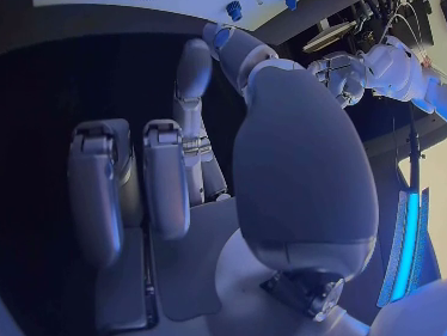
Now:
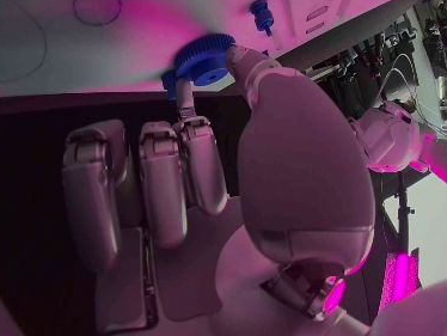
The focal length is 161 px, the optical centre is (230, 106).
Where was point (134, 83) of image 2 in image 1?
[207, 10]
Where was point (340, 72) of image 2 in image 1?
[356, 28]
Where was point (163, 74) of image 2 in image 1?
[226, 4]
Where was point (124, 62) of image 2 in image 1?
out of view
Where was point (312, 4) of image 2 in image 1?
out of view
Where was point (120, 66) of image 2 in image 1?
out of view
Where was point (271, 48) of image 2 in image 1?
out of view
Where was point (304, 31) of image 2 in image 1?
out of view
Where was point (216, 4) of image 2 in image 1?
out of view
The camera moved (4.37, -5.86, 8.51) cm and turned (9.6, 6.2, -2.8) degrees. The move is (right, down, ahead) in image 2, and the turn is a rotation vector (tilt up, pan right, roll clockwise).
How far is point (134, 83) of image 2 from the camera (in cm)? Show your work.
Match in image 1: (207, 10)
Lens distortion: too large to triangulate
Estimated depth: about 14.6 cm
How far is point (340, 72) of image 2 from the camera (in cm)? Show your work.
Match in image 1: (356, 28)
Lens distortion: too large to triangulate
Estimated depth: about 128.6 cm
